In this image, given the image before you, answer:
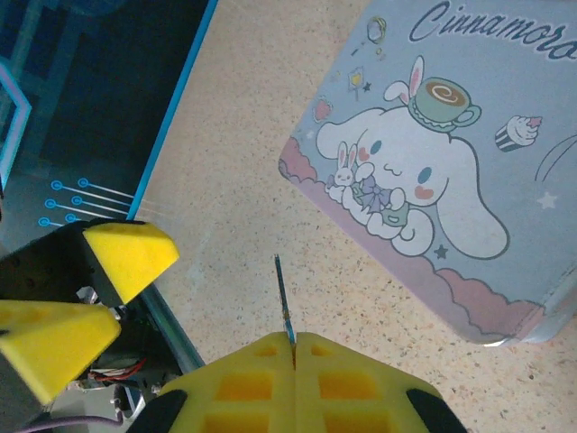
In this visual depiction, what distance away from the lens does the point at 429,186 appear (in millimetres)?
158

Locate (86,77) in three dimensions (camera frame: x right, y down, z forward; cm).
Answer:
(-36.4, -25.6, 62.5)

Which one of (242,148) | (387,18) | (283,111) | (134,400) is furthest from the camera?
(134,400)

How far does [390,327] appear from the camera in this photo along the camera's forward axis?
9.29 inches

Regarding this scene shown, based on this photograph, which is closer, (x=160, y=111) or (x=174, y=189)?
(x=174, y=189)

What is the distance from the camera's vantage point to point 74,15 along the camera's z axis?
589mm

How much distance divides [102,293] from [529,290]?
24.6cm

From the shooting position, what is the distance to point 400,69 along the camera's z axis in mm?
186

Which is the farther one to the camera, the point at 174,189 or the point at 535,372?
the point at 174,189

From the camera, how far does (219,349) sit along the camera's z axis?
36.8 cm

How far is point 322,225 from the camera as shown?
30.6 centimetres

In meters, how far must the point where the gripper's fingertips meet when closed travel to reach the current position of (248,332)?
0.262

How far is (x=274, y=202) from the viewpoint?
362 mm

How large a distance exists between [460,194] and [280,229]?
0.701 feet

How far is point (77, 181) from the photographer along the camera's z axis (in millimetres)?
667

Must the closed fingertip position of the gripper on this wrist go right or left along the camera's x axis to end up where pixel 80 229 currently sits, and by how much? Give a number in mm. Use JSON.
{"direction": "left", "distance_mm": 139}

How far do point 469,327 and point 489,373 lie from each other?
0.079 m

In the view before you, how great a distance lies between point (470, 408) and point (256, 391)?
0.560 ft

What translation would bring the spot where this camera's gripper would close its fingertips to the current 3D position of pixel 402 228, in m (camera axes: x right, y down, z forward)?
(0.051, -0.031, 0.071)

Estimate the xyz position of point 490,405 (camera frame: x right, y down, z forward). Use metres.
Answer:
(0.106, 0.097, 0.184)

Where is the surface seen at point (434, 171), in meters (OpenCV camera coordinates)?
(0.065, -0.022, 0.159)

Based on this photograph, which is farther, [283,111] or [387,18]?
[283,111]

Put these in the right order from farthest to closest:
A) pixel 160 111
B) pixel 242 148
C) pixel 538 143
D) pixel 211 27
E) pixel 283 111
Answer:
pixel 160 111 → pixel 211 27 → pixel 242 148 → pixel 283 111 → pixel 538 143

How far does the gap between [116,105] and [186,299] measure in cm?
43.5

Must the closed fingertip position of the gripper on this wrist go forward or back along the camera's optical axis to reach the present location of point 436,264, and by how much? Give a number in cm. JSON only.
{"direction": "forward", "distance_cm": 5.4}

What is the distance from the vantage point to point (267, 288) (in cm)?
33.7
